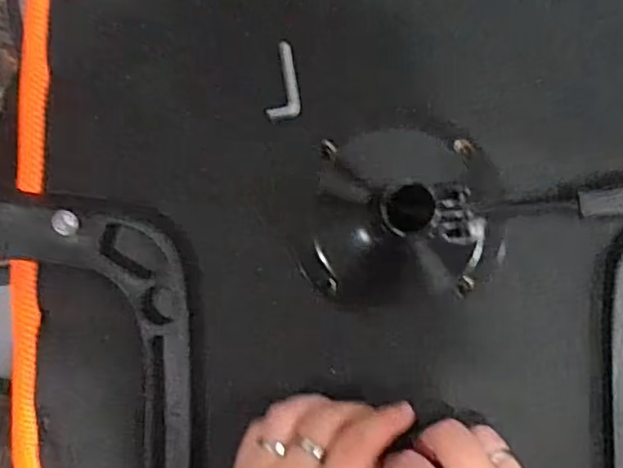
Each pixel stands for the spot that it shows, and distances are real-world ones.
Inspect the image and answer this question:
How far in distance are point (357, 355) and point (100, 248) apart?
16.8 cm

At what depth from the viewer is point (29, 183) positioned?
37.7cm

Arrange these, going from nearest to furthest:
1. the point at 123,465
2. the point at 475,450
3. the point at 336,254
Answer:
the point at 475,450 → the point at 123,465 → the point at 336,254

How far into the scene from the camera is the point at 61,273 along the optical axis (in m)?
0.370

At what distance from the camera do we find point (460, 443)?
1.094 feet

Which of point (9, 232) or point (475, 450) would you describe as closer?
point (475, 450)

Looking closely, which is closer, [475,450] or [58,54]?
[475,450]

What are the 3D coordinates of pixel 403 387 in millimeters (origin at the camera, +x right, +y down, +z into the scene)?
(57, 94, 393)

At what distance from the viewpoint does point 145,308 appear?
36.7 centimetres

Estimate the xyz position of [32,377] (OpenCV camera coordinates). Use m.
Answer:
(-0.162, 0.083, 0.371)

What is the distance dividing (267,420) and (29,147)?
0.214 metres

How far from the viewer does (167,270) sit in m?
0.367

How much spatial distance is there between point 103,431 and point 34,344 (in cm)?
6.5

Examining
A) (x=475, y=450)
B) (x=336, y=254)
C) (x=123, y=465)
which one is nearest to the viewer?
(x=475, y=450)

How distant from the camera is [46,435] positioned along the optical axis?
1.208 ft

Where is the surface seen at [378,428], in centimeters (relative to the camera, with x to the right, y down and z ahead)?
(3.5, 10.1, 33.1)

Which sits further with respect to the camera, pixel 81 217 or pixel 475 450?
pixel 81 217

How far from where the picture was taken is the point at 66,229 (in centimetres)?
36.8

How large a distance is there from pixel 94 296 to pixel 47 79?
0.134 meters

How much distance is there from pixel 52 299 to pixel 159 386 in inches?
3.17

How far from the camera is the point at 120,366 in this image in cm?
36.8

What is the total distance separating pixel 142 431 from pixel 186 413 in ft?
0.091

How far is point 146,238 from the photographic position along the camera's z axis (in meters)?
0.371
